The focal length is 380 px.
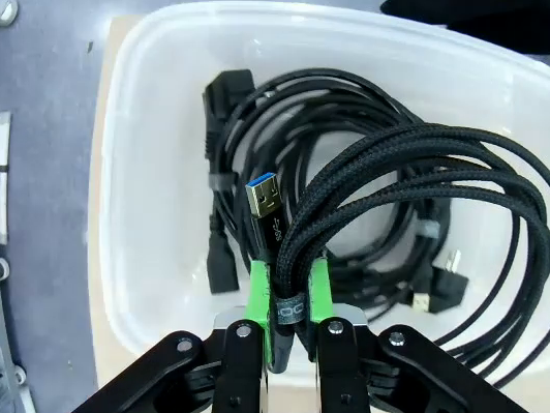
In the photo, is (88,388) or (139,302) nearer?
(139,302)

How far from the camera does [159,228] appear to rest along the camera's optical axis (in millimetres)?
264

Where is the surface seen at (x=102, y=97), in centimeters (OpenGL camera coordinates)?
(-15.5, 9.8, -30.3)

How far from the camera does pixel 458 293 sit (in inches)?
10.49

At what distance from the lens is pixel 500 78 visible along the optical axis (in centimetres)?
21.1

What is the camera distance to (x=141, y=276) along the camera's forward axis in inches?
9.22

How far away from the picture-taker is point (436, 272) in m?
0.270

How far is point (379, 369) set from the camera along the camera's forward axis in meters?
0.102

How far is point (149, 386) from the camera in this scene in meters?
0.090

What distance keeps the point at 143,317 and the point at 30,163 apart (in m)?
1.292

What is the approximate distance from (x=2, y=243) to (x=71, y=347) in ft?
1.597

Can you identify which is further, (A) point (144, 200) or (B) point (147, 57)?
(A) point (144, 200)

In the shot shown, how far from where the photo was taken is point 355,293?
0.864 feet

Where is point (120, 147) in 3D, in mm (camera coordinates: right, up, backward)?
(-86, 33, -196)

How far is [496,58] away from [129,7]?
130.4cm

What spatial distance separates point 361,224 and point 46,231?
129.4 cm

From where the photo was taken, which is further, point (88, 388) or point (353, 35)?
point (88, 388)
